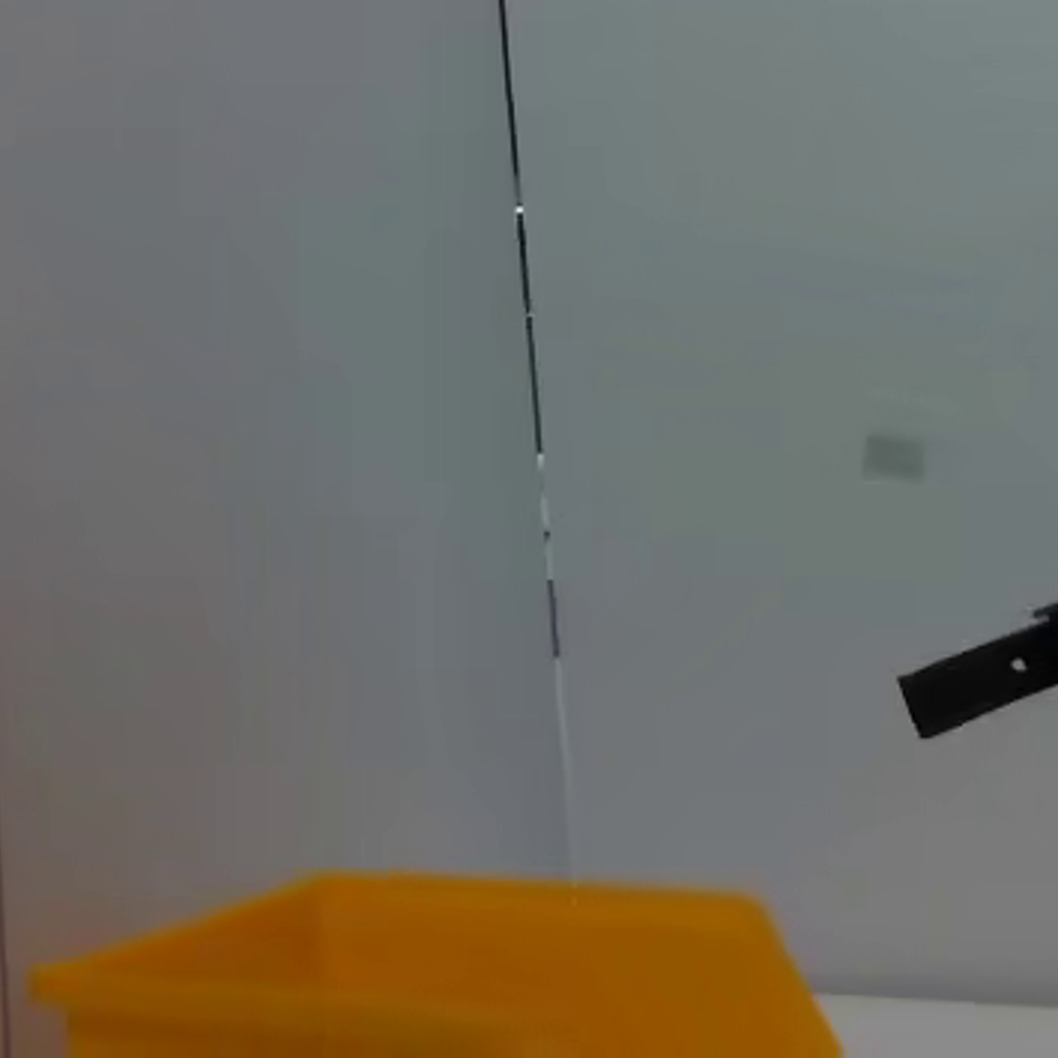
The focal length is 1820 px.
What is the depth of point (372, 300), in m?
0.874
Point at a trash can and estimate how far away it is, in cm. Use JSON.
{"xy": [434, 972], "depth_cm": 63.9}
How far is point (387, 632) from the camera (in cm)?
84.8
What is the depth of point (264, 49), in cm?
82.0
